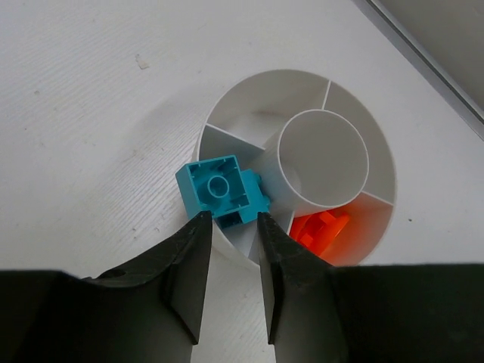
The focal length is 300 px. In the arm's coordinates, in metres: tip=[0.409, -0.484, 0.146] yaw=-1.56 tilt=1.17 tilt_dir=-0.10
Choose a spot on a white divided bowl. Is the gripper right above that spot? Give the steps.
White divided bowl: at (247, 119)
Spot straight below the gripper: (228, 220)
Offset right in the picture ~ 0.038 m
Offset up in the picture ~ 0.113 m
Picture right, in the arm's axes = (cos(yaw), sin(yaw)) = (cos(-1.56), sin(-1.56)) = (0.011, -1.000)
Picture up, in the arm's axes = (-sin(yaw), cos(yaw)) = (1.000, 0.011)
Move = offset right * picture right + offset up * picture up = 0.038 * (0.011, -1.000) + 0.113 * (1.000, 0.011) = (0.113, -0.037) m
New position = tip + move = (0.409, -0.484) + (0.113, -0.037) = (0.522, -0.521) m
Length of the move = sqrt(0.113**2 + (-0.037)**2) = 0.119 m
Lined up (within 0.02 m)? 0.119 >= 0.02, so no
